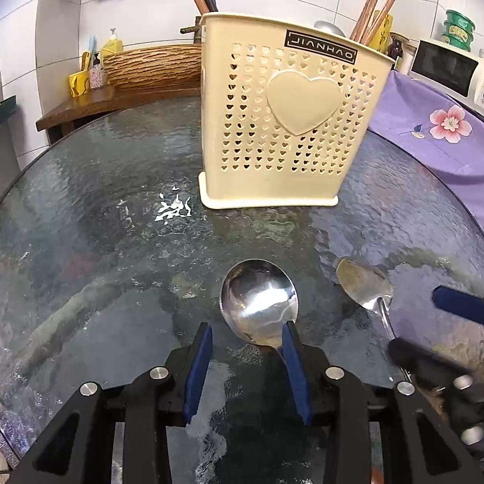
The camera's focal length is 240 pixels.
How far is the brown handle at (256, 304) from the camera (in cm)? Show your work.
True size ≈ 4.7 cm
Edges: (238, 336), (278, 267)
Size in pixels = √((278 - 238)² + (336 - 267)²) = 80 px
Distance = focal length · true size / size in pixels = 240 · 4.7 / 80 = 14.1 cm
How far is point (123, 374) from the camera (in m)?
0.11
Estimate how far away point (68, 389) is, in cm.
9.7
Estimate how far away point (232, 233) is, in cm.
18.8
